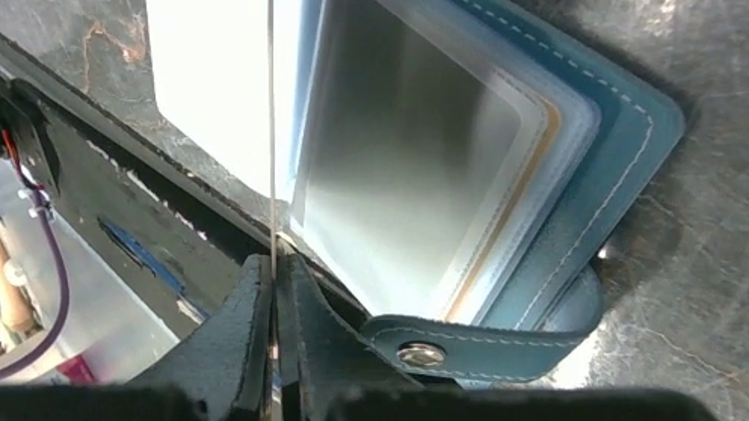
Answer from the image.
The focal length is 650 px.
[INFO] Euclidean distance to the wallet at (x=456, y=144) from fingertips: 48 mm
